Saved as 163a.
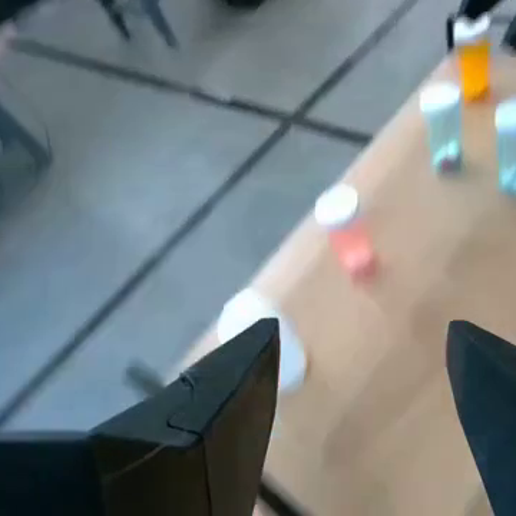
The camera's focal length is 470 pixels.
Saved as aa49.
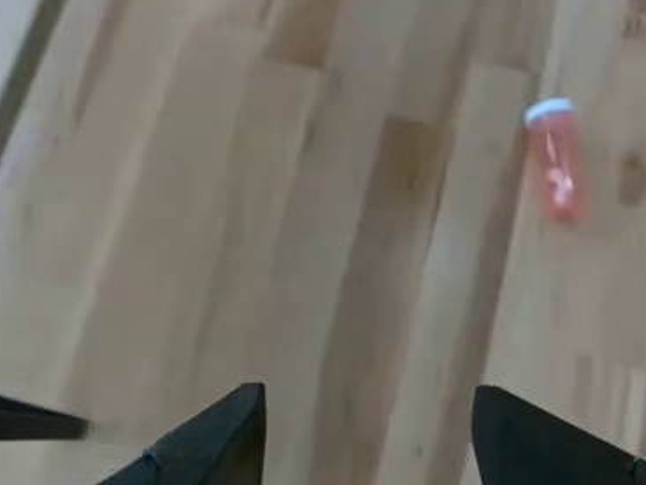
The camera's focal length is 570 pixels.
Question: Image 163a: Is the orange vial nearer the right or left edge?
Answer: right

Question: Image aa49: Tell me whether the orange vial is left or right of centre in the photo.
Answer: right

